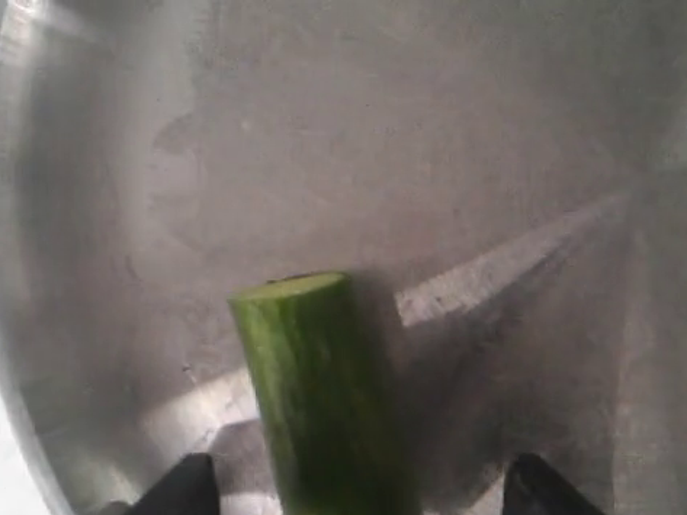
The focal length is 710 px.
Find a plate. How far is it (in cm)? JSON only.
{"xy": [543, 218], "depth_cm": 14.4}
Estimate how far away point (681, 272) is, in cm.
14.2
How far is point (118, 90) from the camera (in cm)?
14.8
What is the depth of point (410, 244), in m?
0.147
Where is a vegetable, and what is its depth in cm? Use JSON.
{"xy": [333, 437], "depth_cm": 12.2}
